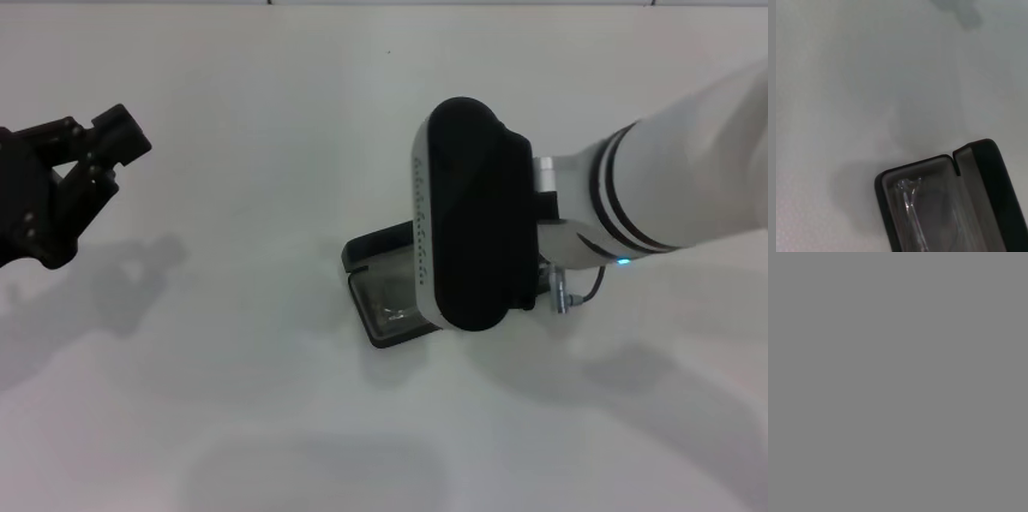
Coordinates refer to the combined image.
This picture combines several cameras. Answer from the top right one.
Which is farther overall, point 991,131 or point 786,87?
point 991,131

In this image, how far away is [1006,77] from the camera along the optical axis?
1.018ft

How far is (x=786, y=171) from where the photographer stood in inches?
7.89

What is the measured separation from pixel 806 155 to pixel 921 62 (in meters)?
0.123

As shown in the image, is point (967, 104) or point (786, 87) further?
point (967, 104)

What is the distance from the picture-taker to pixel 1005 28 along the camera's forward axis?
32.9cm

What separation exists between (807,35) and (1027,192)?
0.731 ft

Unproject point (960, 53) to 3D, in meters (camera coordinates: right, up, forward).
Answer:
(0.054, 0.067, 0.292)

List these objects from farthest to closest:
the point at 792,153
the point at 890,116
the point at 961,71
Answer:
the point at 961,71 → the point at 890,116 → the point at 792,153

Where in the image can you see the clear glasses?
(911,207)

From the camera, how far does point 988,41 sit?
0.312m

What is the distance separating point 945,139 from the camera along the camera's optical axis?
25.9cm

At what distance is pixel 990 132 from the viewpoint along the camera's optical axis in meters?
0.283

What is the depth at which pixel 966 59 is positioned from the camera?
11.55 inches

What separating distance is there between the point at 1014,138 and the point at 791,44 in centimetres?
20.5

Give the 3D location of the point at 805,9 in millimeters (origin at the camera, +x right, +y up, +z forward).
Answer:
(-71, 85, 237)

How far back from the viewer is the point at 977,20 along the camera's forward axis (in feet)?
1.027

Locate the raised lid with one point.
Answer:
(995, 179)

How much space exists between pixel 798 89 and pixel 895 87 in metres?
0.074
